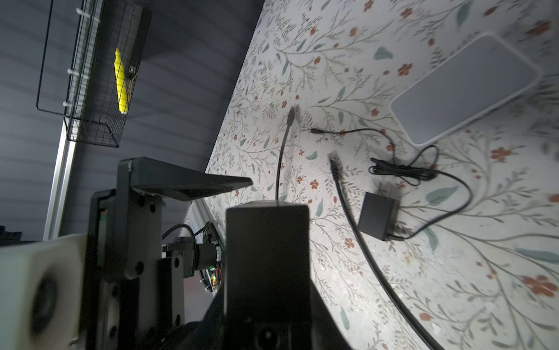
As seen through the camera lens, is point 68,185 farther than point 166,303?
Yes

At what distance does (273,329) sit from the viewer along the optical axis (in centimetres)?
6.1

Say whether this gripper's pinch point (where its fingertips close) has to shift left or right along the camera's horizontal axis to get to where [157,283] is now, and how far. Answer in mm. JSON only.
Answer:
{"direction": "left", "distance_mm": 84}

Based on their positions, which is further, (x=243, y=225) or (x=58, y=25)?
(x=58, y=25)

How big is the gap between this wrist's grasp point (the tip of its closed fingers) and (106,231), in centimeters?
10.3

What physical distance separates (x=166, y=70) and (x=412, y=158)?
643 mm

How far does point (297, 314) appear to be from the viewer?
62 mm

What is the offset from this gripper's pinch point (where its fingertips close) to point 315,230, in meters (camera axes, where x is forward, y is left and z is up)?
(0.236, -0.079, -0.044)

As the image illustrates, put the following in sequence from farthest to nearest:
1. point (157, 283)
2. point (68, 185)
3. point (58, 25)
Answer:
point (68, 185), point (58, 25), point (157, 283)

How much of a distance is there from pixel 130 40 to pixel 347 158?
467mm

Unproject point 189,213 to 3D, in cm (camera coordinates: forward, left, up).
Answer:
(77.9, 31.4, -15.9)

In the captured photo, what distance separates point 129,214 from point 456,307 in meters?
0.298

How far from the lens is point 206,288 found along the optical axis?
22.18 inches

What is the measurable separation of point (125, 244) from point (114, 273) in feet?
0.051

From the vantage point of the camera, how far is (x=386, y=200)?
235 mm

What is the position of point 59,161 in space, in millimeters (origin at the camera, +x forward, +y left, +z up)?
(523, 560, 23)

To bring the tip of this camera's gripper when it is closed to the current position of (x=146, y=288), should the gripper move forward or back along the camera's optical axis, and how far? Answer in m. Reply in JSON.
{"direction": "forward", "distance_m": 0.043}

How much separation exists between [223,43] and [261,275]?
2.337ft

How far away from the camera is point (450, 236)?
205 mm

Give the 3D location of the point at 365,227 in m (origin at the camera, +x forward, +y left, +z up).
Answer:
(0.249, -0.122, -0.067)

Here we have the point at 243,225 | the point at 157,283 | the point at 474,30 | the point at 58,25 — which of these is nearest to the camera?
the point at 243,225

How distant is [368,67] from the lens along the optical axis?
0.308 meters

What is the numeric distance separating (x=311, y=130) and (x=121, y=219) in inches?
12.32

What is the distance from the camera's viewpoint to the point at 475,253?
0.190 metres

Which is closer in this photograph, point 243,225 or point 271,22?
point 243,225

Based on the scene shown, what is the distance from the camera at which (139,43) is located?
40.5 cm

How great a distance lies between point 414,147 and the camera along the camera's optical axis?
24.4 cm
